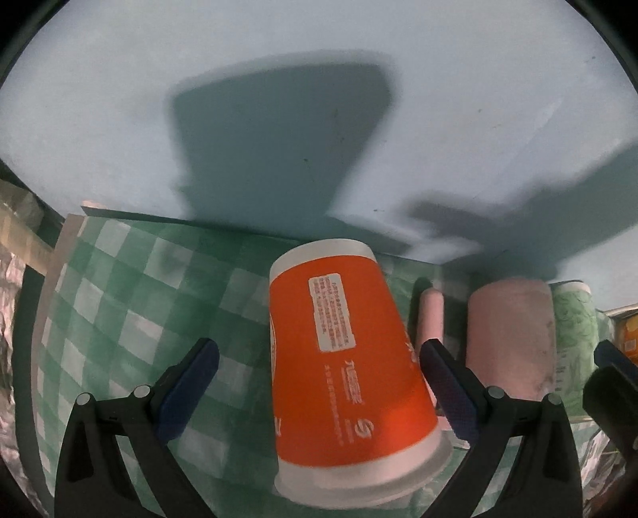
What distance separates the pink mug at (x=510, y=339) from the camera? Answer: 10.0 cm
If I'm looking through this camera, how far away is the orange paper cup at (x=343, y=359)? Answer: 7.9 cm
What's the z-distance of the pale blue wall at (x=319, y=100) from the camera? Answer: 7.1 cm
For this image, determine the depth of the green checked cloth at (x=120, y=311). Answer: 13.6 cm
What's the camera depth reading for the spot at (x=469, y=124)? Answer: 6.5 cm
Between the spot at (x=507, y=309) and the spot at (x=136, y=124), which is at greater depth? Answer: the spot at (x=507, y=309)
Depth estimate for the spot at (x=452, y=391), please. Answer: 7.0 cm
